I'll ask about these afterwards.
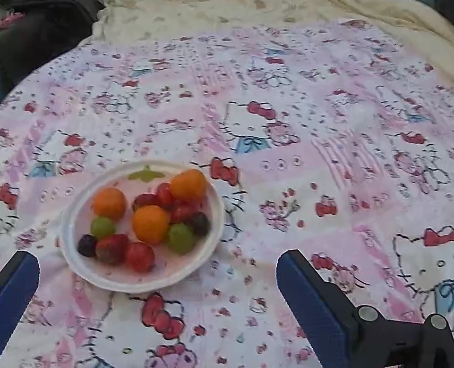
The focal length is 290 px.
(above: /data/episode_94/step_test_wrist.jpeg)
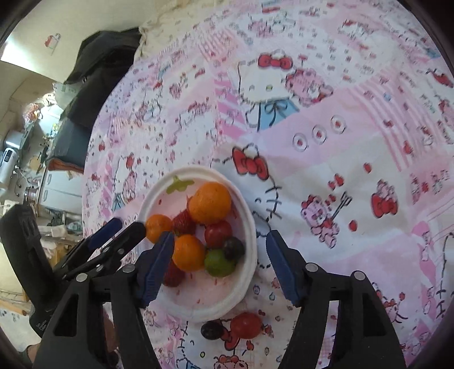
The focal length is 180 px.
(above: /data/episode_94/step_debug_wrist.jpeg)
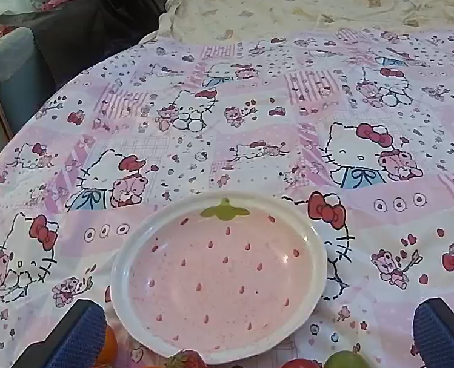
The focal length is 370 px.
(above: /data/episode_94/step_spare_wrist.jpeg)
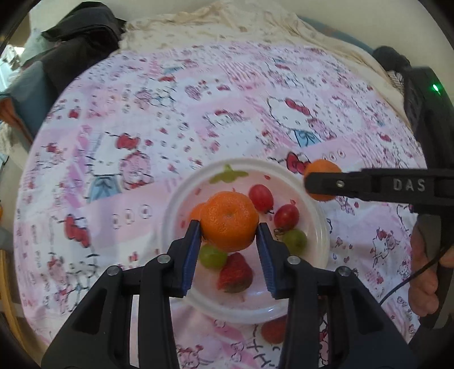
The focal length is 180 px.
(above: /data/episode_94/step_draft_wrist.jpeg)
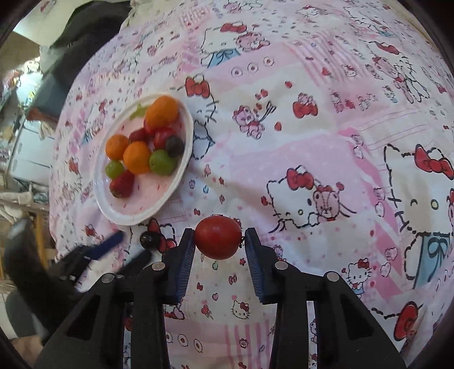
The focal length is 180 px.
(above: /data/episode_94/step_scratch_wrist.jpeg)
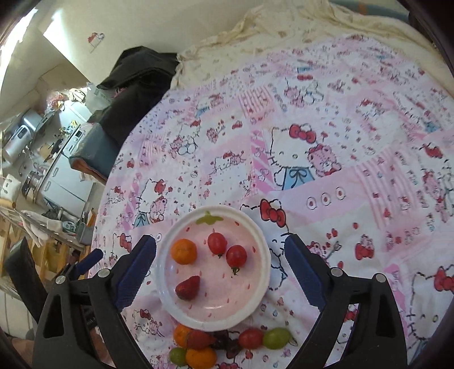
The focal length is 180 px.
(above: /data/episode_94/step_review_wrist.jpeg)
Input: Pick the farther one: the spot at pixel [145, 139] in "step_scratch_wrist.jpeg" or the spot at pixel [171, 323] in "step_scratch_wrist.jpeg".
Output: The spot at pixel [145, 139] in "step_scratch_wrist.jpeg"
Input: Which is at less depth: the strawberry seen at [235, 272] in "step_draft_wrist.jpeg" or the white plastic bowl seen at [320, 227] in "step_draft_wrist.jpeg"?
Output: The strawberry
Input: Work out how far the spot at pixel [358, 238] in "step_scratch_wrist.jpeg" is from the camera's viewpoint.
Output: 10.7 centimeters
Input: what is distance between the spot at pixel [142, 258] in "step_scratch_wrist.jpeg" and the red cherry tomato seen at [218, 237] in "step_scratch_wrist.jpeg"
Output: 10.6 centimeters
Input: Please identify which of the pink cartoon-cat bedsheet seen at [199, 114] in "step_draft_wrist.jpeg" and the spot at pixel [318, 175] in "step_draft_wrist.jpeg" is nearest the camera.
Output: The spot at pixel [318, 175] in "step_draft_wrist.jpeg"
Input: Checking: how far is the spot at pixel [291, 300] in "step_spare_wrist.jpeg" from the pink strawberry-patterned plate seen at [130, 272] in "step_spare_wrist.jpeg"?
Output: 15.5 centimeters
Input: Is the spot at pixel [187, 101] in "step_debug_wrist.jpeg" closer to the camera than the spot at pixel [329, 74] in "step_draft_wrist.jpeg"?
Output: Yes
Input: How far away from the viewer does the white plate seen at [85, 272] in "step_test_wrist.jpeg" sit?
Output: 27.3 centimeters
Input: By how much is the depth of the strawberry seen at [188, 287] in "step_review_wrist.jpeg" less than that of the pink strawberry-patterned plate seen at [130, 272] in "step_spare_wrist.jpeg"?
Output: 11.8 centimeters
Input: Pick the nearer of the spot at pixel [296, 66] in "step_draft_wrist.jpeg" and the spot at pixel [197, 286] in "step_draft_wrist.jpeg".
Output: The spot at pixel [197, 286] in "step_draft_wrist.jpeg"
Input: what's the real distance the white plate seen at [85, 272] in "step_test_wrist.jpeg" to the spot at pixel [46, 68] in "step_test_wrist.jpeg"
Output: 54.8 centimeters
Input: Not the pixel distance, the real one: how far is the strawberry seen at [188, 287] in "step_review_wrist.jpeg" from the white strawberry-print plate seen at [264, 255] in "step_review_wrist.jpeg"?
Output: 12.2 centimeters
